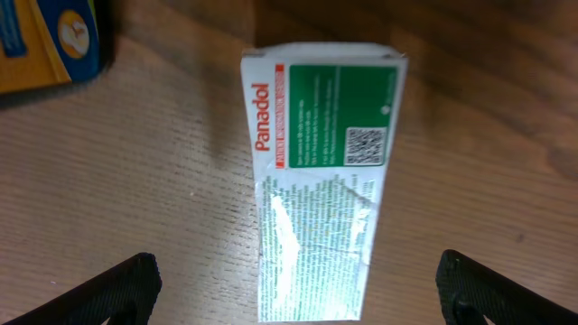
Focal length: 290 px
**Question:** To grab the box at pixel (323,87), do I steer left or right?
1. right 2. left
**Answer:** 1

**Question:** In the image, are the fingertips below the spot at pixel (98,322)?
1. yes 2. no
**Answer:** 2

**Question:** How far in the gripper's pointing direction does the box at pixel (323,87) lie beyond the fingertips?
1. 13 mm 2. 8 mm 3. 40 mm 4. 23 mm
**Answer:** 4

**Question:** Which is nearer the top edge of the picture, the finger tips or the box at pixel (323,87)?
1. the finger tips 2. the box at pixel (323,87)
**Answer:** 2

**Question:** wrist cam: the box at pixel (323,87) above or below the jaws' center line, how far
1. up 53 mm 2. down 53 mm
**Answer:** 1

